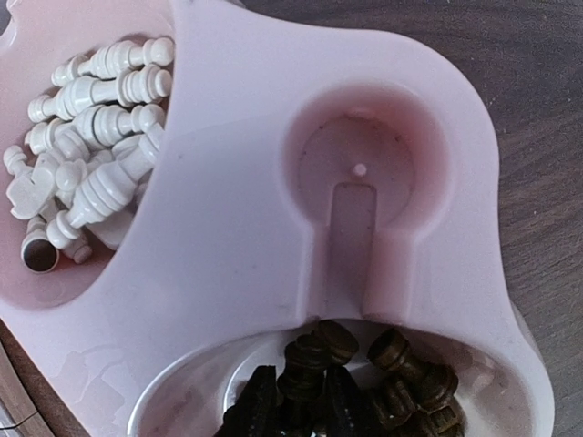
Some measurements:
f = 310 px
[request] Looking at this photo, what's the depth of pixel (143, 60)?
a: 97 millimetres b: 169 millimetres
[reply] a
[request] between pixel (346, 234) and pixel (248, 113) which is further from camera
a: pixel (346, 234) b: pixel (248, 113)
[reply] a
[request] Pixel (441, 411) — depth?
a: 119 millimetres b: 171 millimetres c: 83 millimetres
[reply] c
